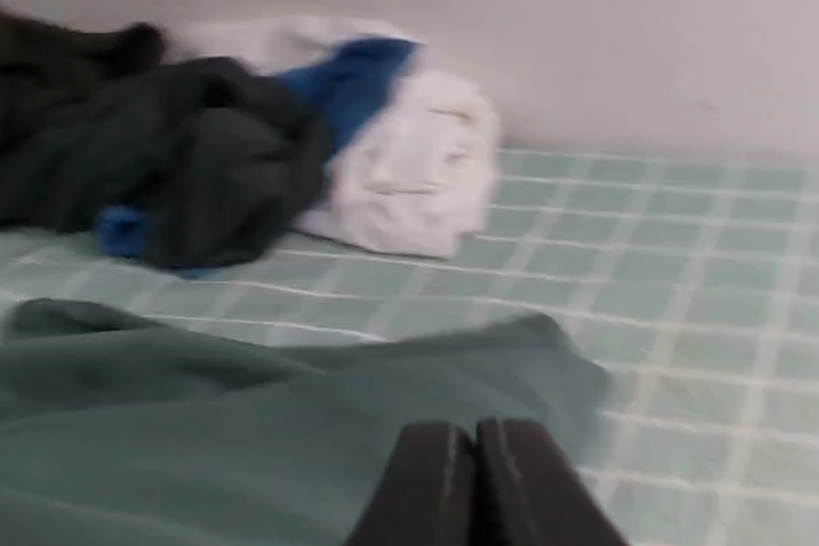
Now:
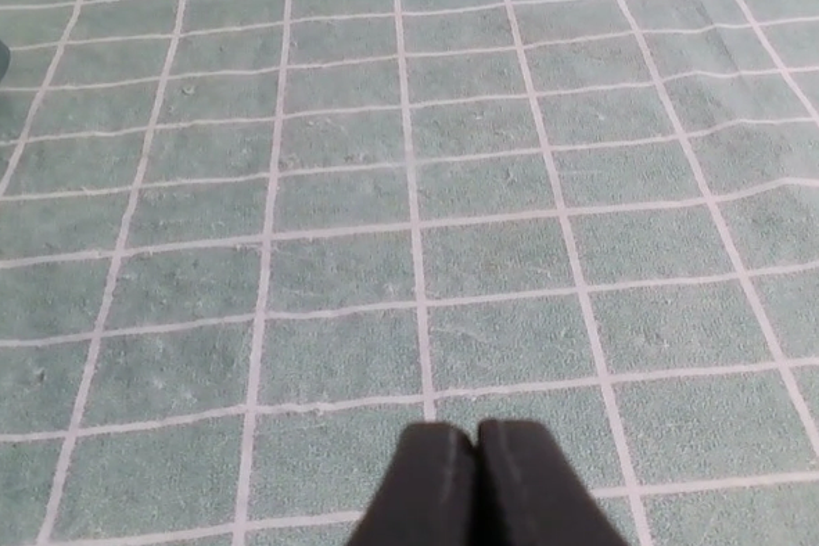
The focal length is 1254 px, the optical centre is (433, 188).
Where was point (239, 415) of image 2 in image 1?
out of view
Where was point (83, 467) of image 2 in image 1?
out of view
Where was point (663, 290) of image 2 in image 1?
out of view
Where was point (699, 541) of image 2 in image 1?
out of view
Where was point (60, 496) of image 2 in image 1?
out of view
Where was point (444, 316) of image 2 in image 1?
out of view
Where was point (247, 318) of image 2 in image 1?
out of view
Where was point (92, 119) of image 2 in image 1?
[676, 463]
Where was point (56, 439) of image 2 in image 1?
out of view
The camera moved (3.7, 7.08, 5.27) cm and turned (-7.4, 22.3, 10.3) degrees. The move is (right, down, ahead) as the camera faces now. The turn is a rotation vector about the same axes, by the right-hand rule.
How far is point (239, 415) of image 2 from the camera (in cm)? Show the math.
Same point in image 1: out of view, so can't triangulate
Depth ≈ 34.4 cm
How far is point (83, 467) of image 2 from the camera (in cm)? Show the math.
Same point in image 1: out of view, so can't triangulate
Depth ≈ 33.2 cm
